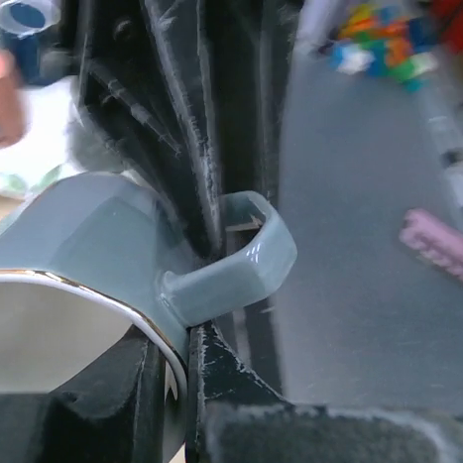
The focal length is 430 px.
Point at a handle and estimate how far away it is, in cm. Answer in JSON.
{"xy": [205, 292], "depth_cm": 11.2}
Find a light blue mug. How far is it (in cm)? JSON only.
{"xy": [82, 270], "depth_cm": 10.0}
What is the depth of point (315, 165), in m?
0.692
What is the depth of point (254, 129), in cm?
13.7
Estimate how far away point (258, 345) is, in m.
0.533
